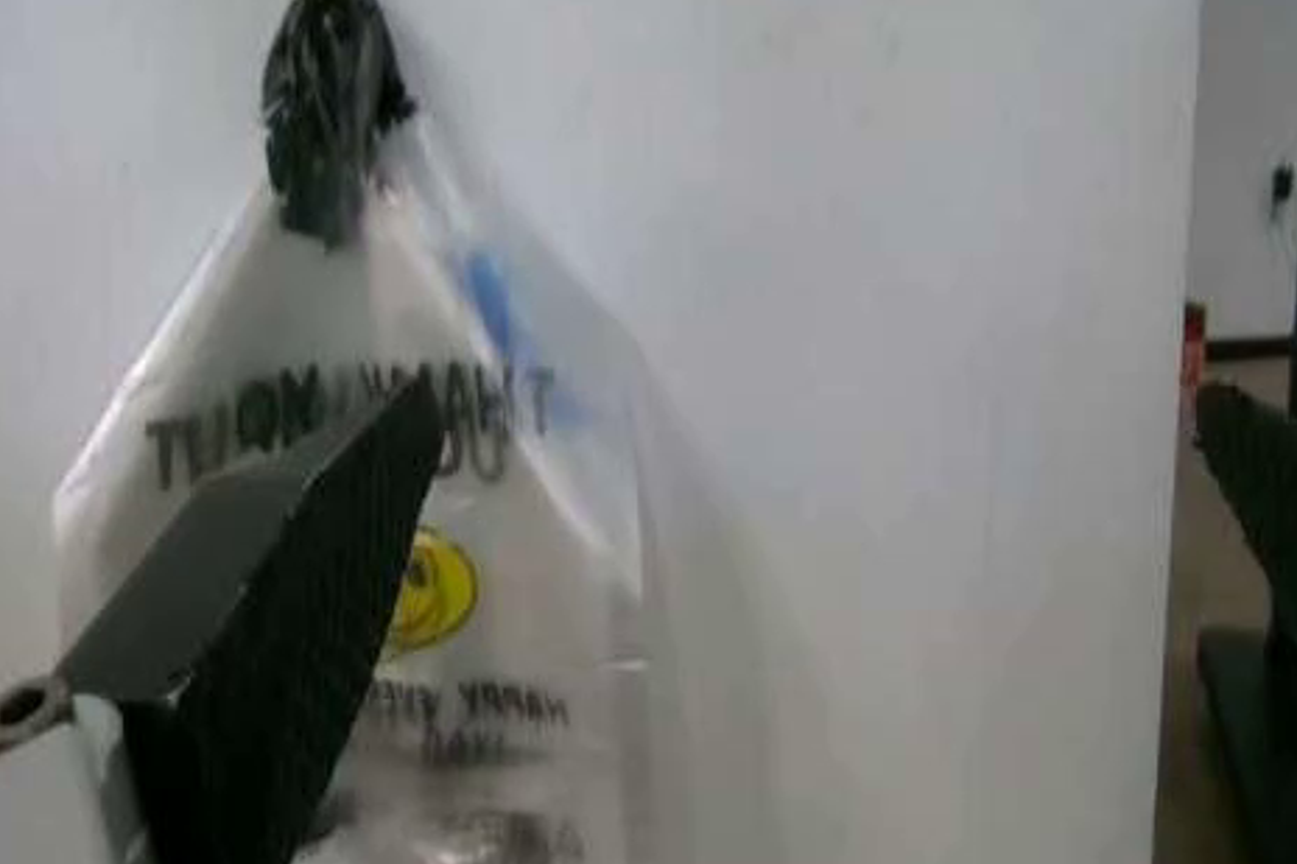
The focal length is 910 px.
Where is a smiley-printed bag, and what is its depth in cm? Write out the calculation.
Location: (370, 272)
Edge pixels: (117, 392), (622, 375)
Apparent size = √((622 - 117)² + (392 - 375)²) = 505 px
Actual size ≈ 26.4 cm
Depth = focal length × actual size / apparent size = 910 × 26.4 / 505 = 47.6 cm
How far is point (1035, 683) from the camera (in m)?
0.594
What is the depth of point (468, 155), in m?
0.525
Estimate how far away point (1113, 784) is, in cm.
60.9
